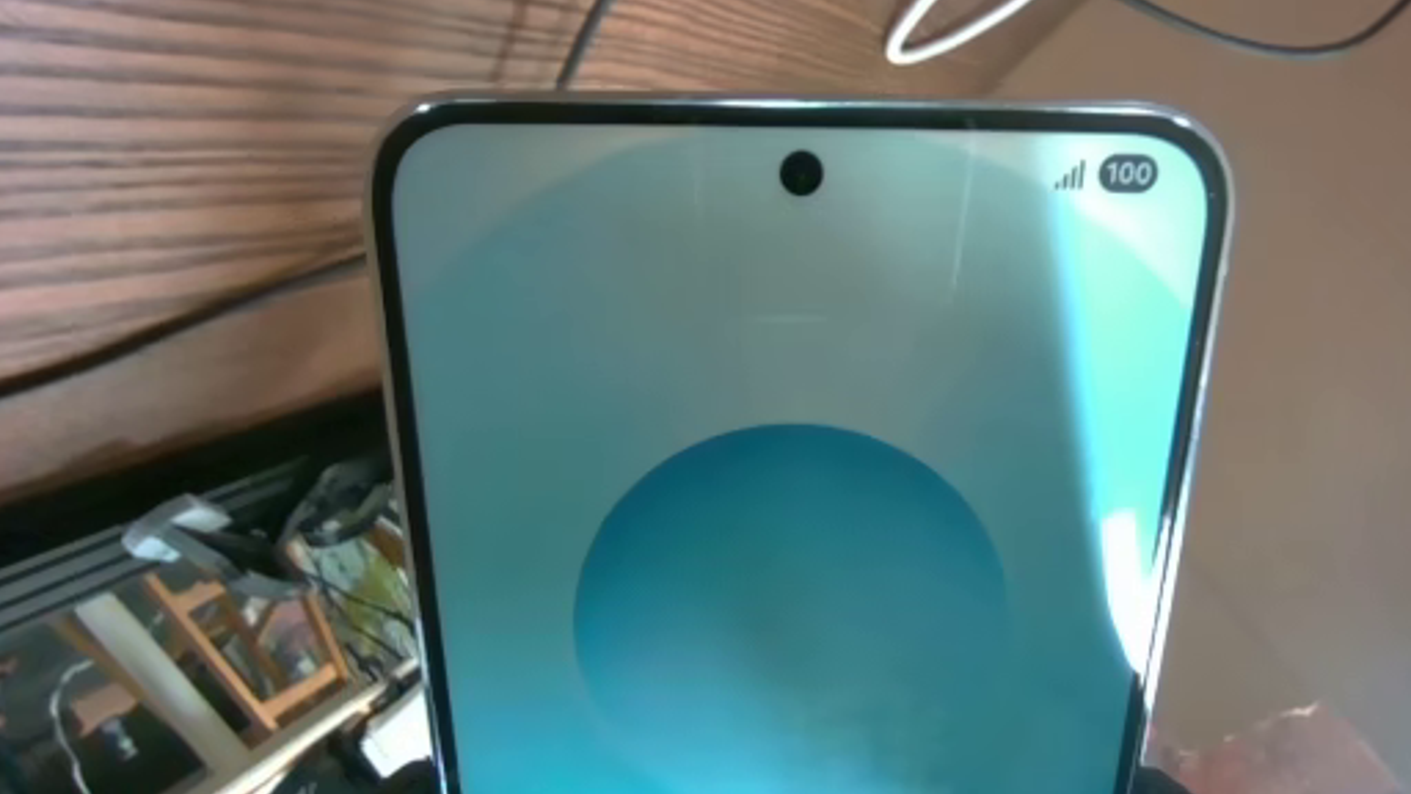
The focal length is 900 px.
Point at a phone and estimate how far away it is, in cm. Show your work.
Position in the image: (797, 334)
Edge pixels: (412, 543), (1178, 543)
Apparent size = 1178 - 412 = 766 px
True size ≈ 6.8 cm
Distance from the camera = focal length * true size / apparent size = 900 * 6.8 / 766 = 8.0 cm
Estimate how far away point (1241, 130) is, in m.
0.718
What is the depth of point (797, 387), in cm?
7.5
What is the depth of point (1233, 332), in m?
0.777
